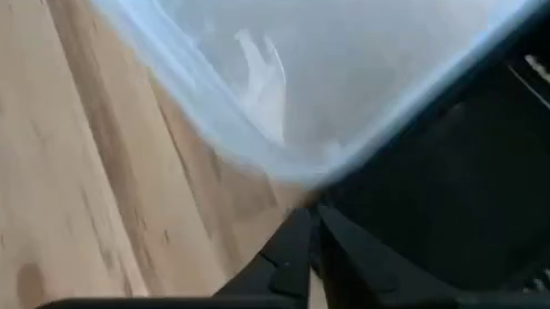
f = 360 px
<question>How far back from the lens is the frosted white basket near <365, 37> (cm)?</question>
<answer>Maybe 21.3 cm.</answer>
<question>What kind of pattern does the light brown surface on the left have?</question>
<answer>Wood grain in planks</answer>
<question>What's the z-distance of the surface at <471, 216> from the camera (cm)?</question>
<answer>19.2 cm, roughly.</answer>
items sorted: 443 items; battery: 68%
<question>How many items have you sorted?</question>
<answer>443 items</answer>
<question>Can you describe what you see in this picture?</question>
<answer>A blurry view from your wrist shows a translucent whitish container over a light wooden surface, with a dark object on the right and black gripper parts at the bottom.</answer>
